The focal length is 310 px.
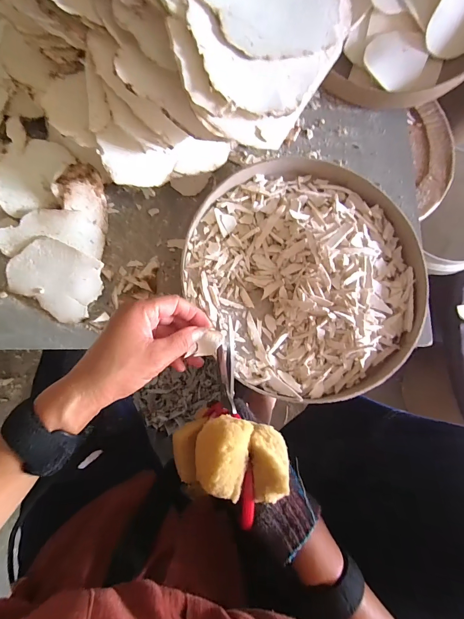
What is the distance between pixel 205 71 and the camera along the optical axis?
25.9cm

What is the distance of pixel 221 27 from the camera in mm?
260

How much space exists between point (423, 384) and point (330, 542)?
691mm

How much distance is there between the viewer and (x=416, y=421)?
1.193 ft

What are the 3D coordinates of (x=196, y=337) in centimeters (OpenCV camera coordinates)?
(-3.4, 2.7, 29.4)

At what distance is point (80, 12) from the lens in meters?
0.28

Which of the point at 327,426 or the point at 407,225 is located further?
the point at 327,426

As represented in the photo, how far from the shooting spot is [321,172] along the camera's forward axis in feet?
1.42

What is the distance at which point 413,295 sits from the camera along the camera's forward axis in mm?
403

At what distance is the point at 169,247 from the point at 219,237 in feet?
0.22

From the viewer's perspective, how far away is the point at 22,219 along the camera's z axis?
37.7 cm

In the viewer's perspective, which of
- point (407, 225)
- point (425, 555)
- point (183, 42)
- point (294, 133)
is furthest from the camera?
point (294, 133)

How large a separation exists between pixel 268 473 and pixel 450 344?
2.167 feet

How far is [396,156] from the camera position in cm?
47.3

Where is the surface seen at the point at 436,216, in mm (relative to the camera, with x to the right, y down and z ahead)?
(550, -250, 836)

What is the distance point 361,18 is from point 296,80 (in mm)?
279

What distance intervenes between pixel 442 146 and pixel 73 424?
2.044 ft

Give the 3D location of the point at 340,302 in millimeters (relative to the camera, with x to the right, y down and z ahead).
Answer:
(131, -9, 377)

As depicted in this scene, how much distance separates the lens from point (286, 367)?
388 millimetres

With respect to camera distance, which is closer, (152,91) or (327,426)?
(152,91)

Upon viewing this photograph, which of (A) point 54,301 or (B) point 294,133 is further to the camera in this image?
(B) point 294,133

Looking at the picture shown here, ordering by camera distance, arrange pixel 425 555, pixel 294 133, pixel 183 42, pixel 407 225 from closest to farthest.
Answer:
1. pixel 183 42
2. pixel 425 555
3. pixel 407 225
4. pixel 294 133

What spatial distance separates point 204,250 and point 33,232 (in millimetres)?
204
